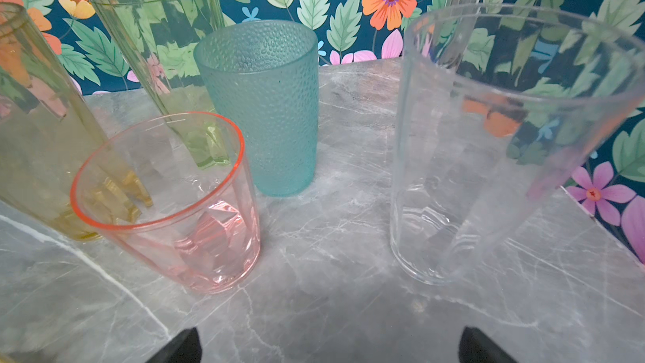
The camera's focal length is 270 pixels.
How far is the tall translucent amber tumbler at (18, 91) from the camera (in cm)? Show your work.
True size ≈ 12.0 cm
Edges: (18, 5), (18, 209)
Size in the image = 209 − 5 = 204 px
Distance = focal length × true size ÷ size in the image = 270 × 12.0 ÷ 204 = 15.9 cm
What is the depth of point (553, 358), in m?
0.154
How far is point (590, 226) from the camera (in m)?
0.210
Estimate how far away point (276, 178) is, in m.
0.221
